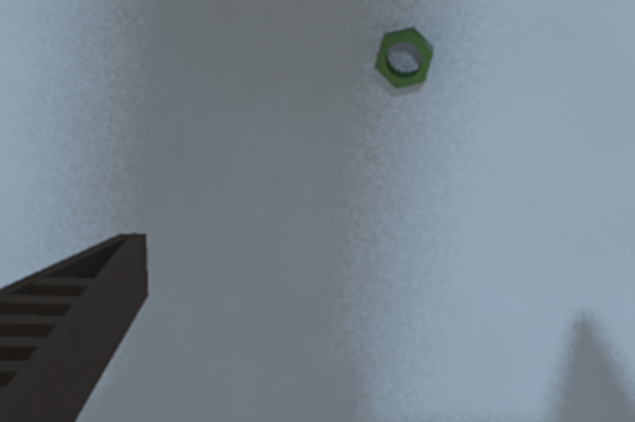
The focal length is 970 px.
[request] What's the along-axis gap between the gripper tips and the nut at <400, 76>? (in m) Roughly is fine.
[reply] Approximately 0.10 metres.
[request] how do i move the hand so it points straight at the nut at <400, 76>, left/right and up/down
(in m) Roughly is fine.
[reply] Left: 0.01 metres, then up: 0.01 metres.
